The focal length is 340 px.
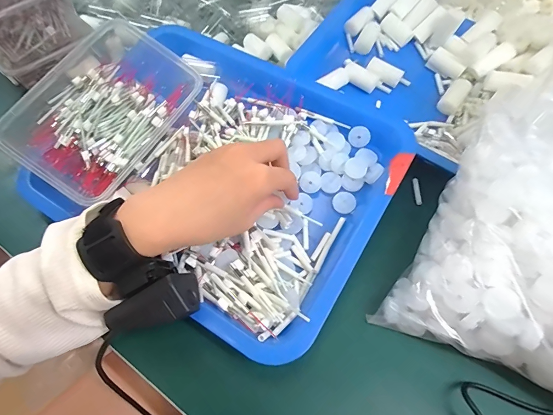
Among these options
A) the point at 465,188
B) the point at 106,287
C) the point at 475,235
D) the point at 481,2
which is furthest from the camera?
the point at 481,2

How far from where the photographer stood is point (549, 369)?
25.0cm

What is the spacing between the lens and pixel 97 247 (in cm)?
21.4

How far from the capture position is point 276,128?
34.7 cm

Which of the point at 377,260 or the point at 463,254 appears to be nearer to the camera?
the point at 463,254

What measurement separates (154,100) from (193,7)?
0.241 m

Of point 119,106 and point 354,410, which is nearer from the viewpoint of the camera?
point 354,410

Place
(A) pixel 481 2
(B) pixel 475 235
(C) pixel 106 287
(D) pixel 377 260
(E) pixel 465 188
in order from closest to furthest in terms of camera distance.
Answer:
(C) pixel 106 287 → (B) pixel 475 235 → (E) pixel 465 188 → (D) pixel 377 260 → (A) pixel 481 2

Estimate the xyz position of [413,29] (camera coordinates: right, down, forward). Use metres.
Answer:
(0.170, -0.224, 0.444)

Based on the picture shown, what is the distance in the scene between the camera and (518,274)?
9.95 inches

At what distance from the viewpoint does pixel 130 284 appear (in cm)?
23.1

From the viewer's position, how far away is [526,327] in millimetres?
244

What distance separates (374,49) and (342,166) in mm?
196

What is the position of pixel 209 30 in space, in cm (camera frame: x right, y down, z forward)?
(-9.6, -24.8, 46.3)

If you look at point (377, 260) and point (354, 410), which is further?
point (377, 260)

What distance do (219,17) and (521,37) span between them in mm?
366

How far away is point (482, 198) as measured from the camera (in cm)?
27.3

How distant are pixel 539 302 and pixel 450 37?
1.060ft

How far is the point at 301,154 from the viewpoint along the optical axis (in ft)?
1.107

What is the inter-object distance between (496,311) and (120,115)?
0.353 meters

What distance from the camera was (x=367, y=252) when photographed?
337mm

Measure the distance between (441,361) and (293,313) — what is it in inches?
4.79

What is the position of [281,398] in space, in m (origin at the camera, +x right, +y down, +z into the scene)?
(0.003, 0.162, 0.287)
